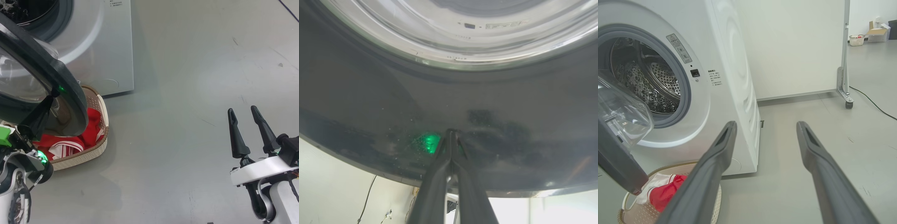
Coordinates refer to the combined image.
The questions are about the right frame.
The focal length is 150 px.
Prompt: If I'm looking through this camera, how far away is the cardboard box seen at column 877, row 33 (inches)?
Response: 90.4

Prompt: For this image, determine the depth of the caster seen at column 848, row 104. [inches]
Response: 36.2

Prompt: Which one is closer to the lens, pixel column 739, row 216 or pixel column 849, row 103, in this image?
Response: pixel column 739, row 216

